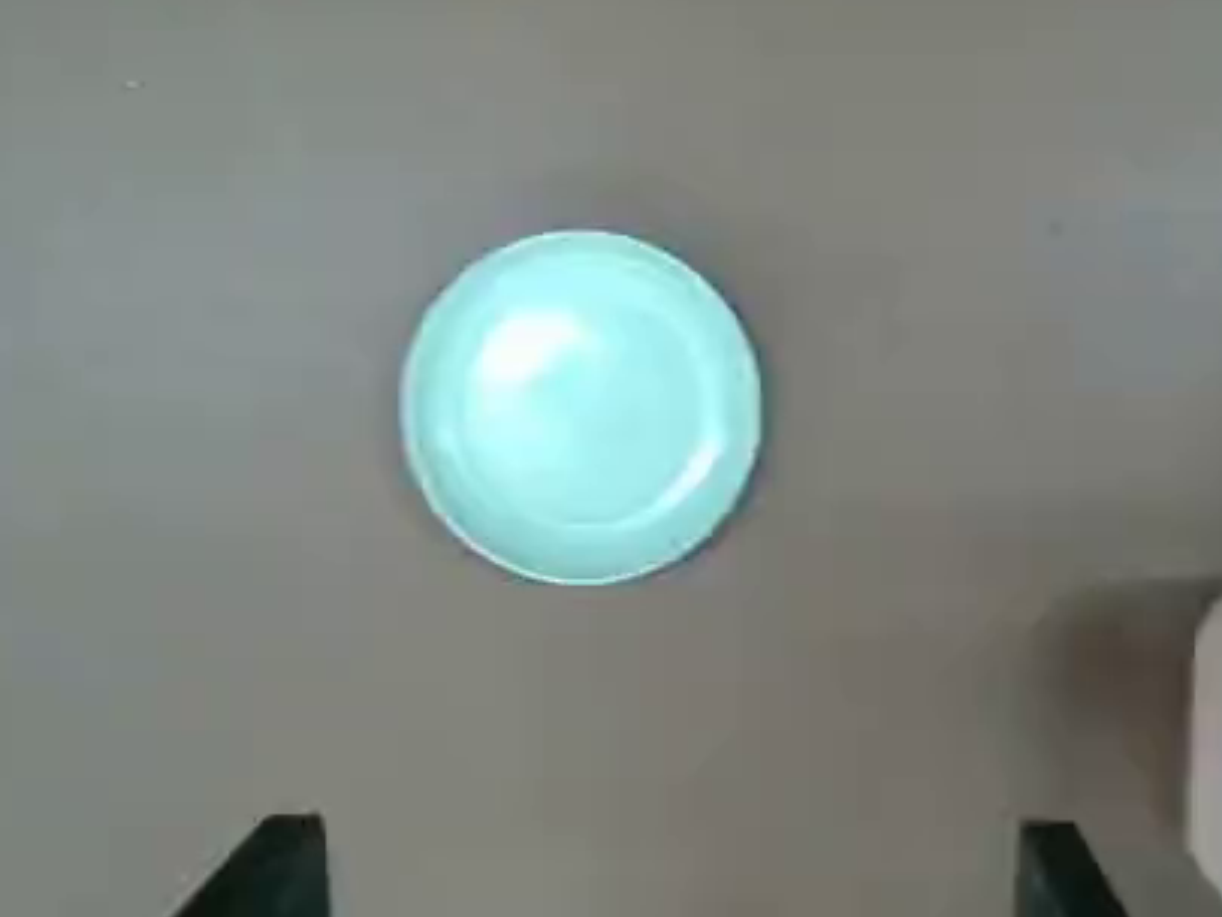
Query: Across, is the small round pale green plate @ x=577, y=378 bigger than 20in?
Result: nope
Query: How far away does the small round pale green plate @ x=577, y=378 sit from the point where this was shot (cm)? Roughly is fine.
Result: Its depth is about 67cm.
